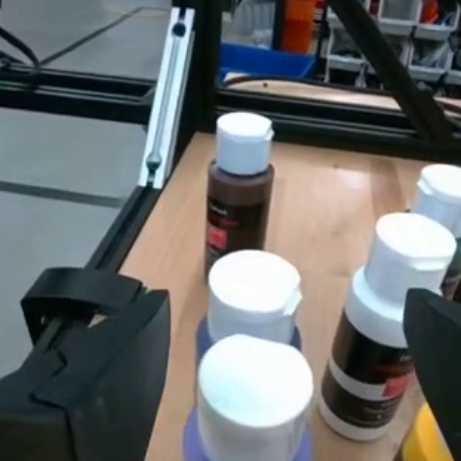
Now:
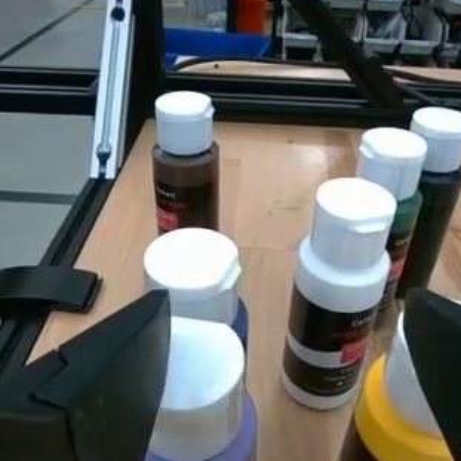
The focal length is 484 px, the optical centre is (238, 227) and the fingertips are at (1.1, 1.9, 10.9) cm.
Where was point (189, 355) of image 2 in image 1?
[255, 377]
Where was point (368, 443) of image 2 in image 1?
out of view
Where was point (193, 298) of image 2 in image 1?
[255, 321]
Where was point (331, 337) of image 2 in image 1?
[375, 369]
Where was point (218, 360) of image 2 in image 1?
[286, 383]
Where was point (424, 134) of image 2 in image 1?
out of view
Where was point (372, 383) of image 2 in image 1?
[424, 420]
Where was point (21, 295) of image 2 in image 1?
[68, 296]
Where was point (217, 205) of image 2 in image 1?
[266, 226]
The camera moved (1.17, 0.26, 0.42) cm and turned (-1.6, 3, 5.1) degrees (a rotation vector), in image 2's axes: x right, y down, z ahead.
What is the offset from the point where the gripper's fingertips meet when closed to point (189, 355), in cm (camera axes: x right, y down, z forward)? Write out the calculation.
Same point in image 1: (255, 377)
Lens distortion: small
Without the rotation = (255, 377) rotated by (1.6, -3, -5.1) degrees = (242, 361)
Parallax in x = 242 − 189 = 53 px
Pixels from centre = 242 − 238 = 4 px
Depth = (focal length × move right − pixels from centre × move ahead) ÷ parallax = (484 × 1.17 − 4 × 0.42) ÷ 53 = (566.28 − 1.68) ÷ 53 = 564.6 ÷ 53 = 10.7 cm
Right of the camera = (x − centre x) × depth ÷ focal length = (189 − 238) × 10.7 ÷ 484 = -1.1 cm
Down from the camera = (y − centre y) × depth ÷ focal length = (355 − 227) × 10.7 ÷ 484 = 2.8 cm
Offset = (right, down, depth) − fingertips = (-1.1, 2.8, 10.7) − (1.1, 1.9, 10.9) = (-2.2, 0.9, -0.2) cm
Is that point where the fingertips would close? maybe
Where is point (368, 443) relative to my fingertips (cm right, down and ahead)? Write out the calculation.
Same point in image 1: out of view, so can't triangulate
Depth ≈ 12.8 cm
Right of the camera = (x − centre x) × depth ÷ focal length = (368 − 238) × 12.8 ÷ 484 = 3.4 cm
Down from the camera = (y − centre y) × depth ÷ focal length = (443 − 227) × 12.8 ÷ 484 = 5.7 cm
Offset = (right, down, depth) − fingertips = (3.4, 5.7, 12.8) − (1.1, 1.9, 10.9) = (2.3, 3.8, 1.9) cm
Is that point where the fingertips would close? no
